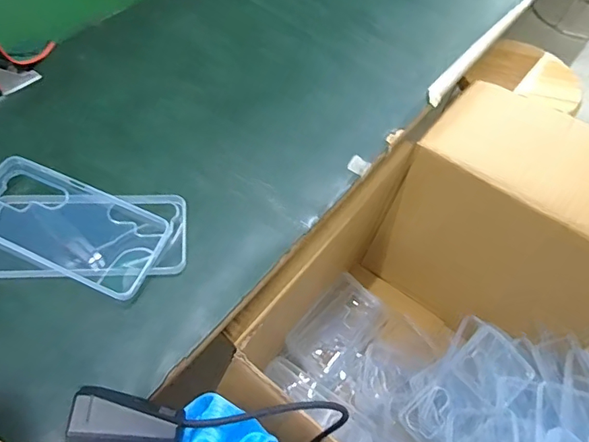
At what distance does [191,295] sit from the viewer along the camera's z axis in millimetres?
400

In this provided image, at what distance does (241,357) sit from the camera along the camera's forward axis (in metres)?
0.434

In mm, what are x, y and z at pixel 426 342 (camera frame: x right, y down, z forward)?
(207, 194, 780)

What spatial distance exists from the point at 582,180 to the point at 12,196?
694 millimetres

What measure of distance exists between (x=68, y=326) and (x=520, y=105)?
0.650m

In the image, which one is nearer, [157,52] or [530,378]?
[157,52]

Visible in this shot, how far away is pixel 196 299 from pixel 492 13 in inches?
23.95

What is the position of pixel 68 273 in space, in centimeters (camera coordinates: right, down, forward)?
(-19.9, 4.6, 39.6)

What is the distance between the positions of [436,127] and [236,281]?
0.384 meters

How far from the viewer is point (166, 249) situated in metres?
0.411

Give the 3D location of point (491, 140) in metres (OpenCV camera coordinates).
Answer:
(0.260, -0.109, 0.656)

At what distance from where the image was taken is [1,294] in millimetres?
375

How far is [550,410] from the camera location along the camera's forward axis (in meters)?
0.616

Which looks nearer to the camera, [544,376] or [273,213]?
[273,213]

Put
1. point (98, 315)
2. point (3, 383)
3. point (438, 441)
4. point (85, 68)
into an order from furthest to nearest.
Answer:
point (438, 441) > point (85, 68) > point (98, 315) > point (3, 383)

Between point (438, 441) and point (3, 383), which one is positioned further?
point (438, 441)

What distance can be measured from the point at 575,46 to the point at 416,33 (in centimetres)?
174.7

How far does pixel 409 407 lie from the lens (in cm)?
64.3

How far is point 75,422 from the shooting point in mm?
279

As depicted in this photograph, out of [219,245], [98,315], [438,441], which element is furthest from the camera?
[438,441]

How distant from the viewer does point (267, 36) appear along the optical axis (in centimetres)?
60.5

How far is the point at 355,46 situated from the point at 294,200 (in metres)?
0.281

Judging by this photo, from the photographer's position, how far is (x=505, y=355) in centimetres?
67.1
